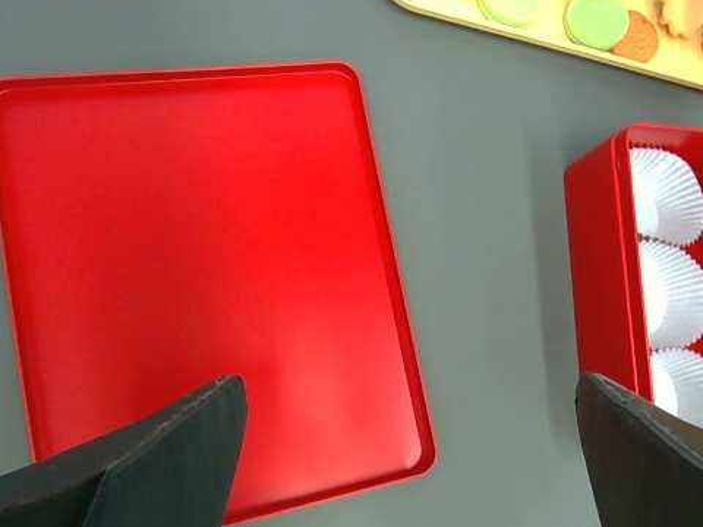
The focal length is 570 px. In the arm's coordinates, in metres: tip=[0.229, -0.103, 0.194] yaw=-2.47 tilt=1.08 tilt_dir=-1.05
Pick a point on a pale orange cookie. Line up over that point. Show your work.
Pale orange cookie: at (686, 0)
Where the gripper would land: (323, 408)
Offset right in the image: about 0.248 m
Offset up in the image: about 0.292 m
Image right, in the arm's axes = (cos(yaw), sin(yaw)) = (cos(-2.47), sin(-2.47)) = (-0.783, -0.622)
Image up, in the arm's axes = (-sin(yaw), cos(yaw)) = (0.622, -0.783)
Move = offset right * image right + offset up * image up = 0.248 * (-0.783, -0.622) + 0.292 * (0.622, -0.783) = (-0.013, -0.383) m
New position = tip + move = (0.229, -0.103) + (-0.013, -0.383) = (0.216, -0.486) m
Distance to move = sqrt((-0.013)^2 + (-0.383)^2) = 0.383 m
Lined up to begin with (within 0.02 m)? 0.383 >= 0.02, so no
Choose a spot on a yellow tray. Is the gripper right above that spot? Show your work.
Yellow tray: at (454, 10)
Where the gripper would land: (323, 408)
Offset right in the image: about 0.076 m
Offset up in the image: about 0.259 m
Image right, in the arm's axes = (cos(yaw), sin(yaw)) = (cos(-2.47), sin(-2.47)) = (-0.783, -0.622)
Image up, in the arm's axes = (-sin(yaw), cos(yaw)) = (0.622, -0.783)
Move = offset right * image right + offset up * image up = 0.076 * (-0.783, -0.622) + 0.259 * (0.622, -0.783) = (0.102, -0.250) m
New position = tip + move = (0.229, -0.103) + (0.102, -0.250) = (0.331, -0.353) m
Distance to move = sqrt(0.102^2 + (-0.250)^2) = 0.270 m
Lined up (within 0.02 m)? 0.270 >= 0.02, so no
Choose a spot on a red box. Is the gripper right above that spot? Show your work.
Red box: at (598, 182)
Where the gripper would land: (323, 408)
Offset right in the image: about 0.159 m
Offset up in the image: about 0.137 m
Image right, in the arm's axes = (cos(yaw), sin(yaw)) = (cos(-2.47), sin(-2.47)) = (-0.783, -0.622)
Image up, in the arm's axes = (-sin(yaw), cos(yaw)) = (0.622, -0.783)
Move = offset right * image right + offset up * image up = 0.159 * (-0.783, -0.622) + 0.137 * (0.622, -0.783) = (-0.039, -0.206) m
New position = tip + move = (0.229, -0.103) + (-0.039, -0.206) = (0.190, -0.309) m
Distance to move = sqrt((-0.039)^2 + (-0.206)^2) = 0.210 m
Lined up (within 0.02 m)? 0.210 >= 0.02, so no
